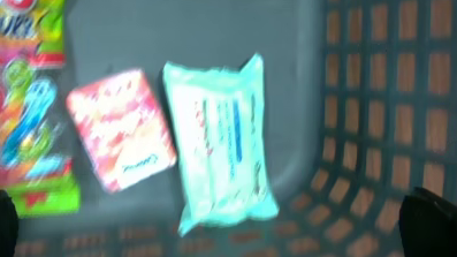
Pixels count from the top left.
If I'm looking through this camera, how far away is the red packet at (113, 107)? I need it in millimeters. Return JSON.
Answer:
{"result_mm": 253}
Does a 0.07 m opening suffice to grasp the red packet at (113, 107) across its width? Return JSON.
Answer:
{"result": true}
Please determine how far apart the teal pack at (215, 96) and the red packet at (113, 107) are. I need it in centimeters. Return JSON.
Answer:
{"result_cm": 7.3}
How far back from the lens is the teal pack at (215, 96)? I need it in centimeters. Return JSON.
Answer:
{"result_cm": 27.6}
